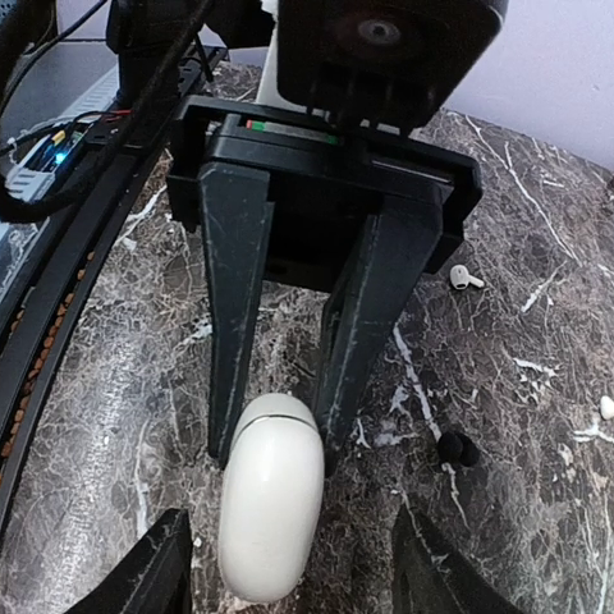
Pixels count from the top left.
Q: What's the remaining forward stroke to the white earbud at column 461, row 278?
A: 23.5 centimeters
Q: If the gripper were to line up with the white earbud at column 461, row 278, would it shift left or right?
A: Right
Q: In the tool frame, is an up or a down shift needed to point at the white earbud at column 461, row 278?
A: Down
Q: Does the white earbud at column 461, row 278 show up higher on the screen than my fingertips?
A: Yes
